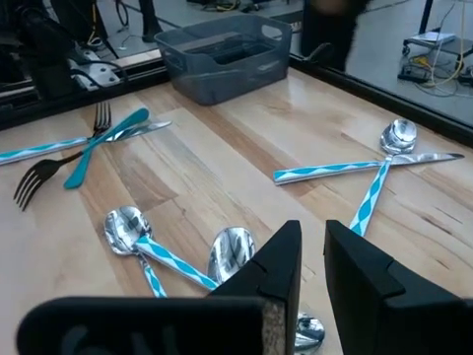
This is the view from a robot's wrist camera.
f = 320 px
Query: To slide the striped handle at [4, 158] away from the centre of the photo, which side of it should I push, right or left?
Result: right
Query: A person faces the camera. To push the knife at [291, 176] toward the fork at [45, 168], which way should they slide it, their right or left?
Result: right
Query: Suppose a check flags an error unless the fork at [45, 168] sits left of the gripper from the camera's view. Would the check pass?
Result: yes
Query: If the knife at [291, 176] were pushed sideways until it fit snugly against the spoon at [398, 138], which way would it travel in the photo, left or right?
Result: right
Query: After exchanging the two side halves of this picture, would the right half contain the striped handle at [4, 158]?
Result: yes
